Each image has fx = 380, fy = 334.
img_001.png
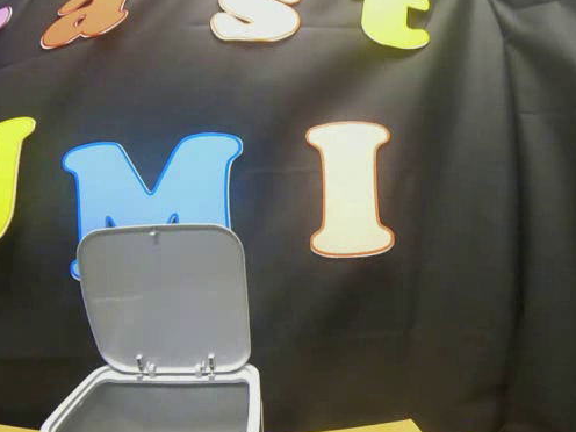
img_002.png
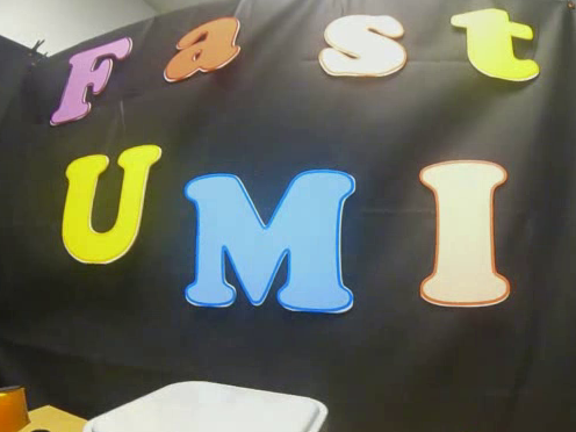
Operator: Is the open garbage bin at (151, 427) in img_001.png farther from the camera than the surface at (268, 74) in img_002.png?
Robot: No.
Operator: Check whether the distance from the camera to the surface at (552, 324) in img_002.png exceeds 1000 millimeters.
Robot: No.
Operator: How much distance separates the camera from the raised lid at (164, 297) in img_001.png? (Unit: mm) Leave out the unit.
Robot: 414
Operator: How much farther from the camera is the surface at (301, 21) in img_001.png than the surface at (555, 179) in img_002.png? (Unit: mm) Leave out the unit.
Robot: 153
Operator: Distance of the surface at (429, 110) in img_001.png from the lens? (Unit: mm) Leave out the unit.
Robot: 759
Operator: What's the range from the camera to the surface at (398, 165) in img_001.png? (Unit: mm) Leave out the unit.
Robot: 740
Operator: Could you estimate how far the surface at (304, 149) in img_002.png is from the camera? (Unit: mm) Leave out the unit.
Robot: 736
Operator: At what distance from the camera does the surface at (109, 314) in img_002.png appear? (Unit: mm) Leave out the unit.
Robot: 768
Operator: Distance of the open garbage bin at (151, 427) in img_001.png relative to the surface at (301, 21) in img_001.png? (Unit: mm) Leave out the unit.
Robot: 899
